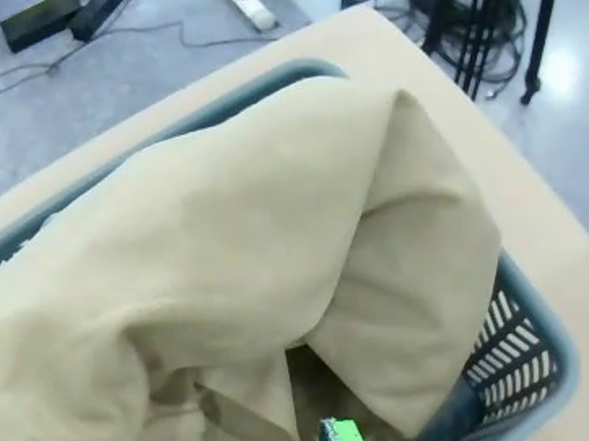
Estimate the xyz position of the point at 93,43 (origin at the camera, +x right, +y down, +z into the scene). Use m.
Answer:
(-0.539, -0.495, 1.507)

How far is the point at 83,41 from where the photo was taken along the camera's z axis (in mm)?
1500

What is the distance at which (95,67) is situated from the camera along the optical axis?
146.8 centimetres

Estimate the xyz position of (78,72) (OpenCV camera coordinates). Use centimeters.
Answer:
(-56.3, -40.4, 146.8)

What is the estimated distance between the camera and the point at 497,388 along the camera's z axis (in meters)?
0.333

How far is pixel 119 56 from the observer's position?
1474mm

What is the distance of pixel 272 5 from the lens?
4.879 ft

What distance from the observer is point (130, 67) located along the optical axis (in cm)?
144.5

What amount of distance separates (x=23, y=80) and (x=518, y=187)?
4.667ft

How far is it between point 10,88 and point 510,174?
1423mm

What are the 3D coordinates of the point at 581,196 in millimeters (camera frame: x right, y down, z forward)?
(675, -73, 1284)

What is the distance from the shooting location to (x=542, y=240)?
1.401ft

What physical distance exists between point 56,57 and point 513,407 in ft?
4.990

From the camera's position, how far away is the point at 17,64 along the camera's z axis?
151.4cm

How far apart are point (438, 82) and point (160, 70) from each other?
103.6cm

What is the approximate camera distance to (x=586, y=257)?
1.350 feet
